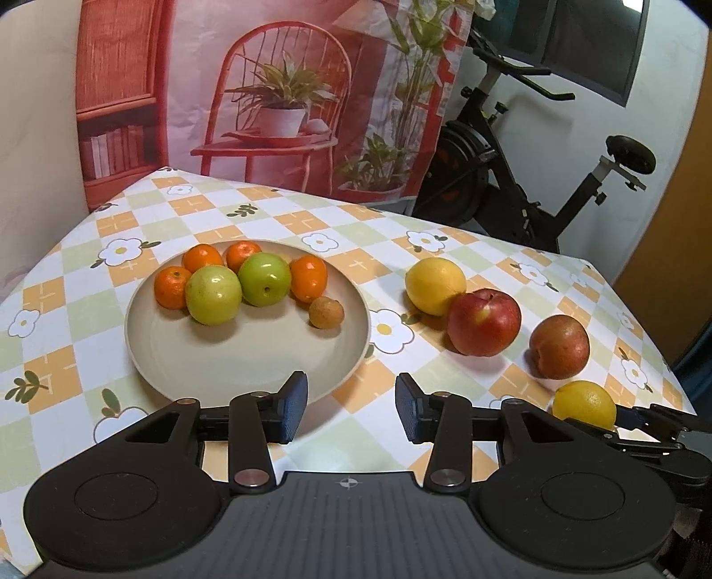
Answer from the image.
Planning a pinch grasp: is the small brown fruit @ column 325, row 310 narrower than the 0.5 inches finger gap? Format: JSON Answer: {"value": false}
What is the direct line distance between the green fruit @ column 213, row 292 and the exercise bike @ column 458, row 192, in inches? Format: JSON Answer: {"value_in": 51.8}
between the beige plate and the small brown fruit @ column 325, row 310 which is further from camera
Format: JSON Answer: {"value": "small brown fruit"}
